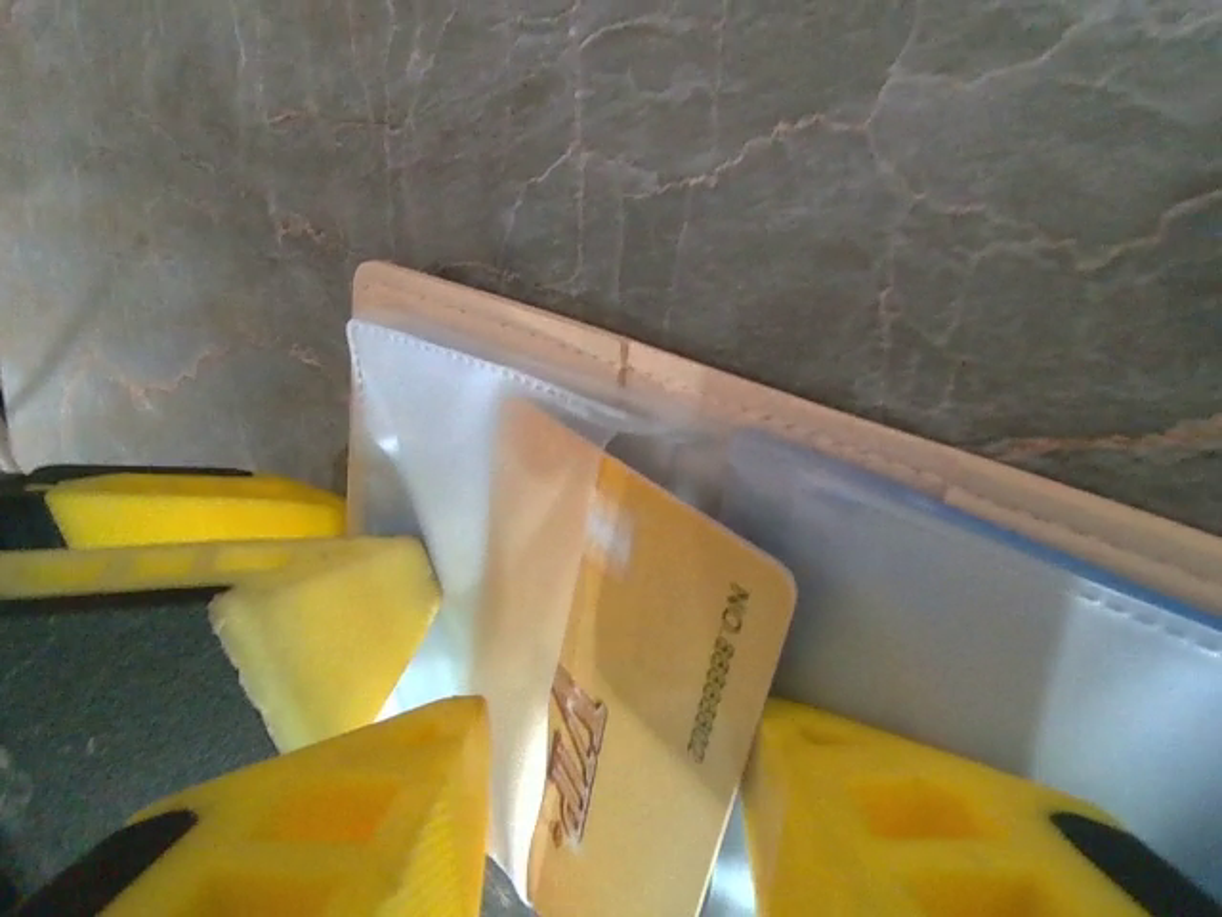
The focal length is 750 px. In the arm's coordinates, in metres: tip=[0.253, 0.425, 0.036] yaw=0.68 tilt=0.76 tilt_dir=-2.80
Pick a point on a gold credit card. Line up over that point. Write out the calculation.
Gold credit card: at (680, 612)
Going straight down, the gripper lands at: (639, 721)
Offset right in the picture ≈ 0.006 m
Offset up in the picture ≈ 0.017 m
Picture right, in the arm's axes = (cos(yaw), sin(yaw)) = (cos(0.68), sin(0.68)) = (0.778, 0.629)
Picture up, in the arm's axes = (-sin(yaw), cos(yaw)) = (-0.629, 0.778)
Move = offset right · picture right + offset up · picture up = 0.006 · (0.778, 0.629) + 0.017 · (-0.629, 0.778) = (-0.006, 0.017) m
Goal = tip + move = (0.253, 0.425) + (-0.006, 0.017) = (0.247, 0.442) m
Distance to move = √((-0.006)² + 0.017²) = 0.018 m
Lined up to begin with (within 0.02 m)? 0.018 < 0.02, so yes
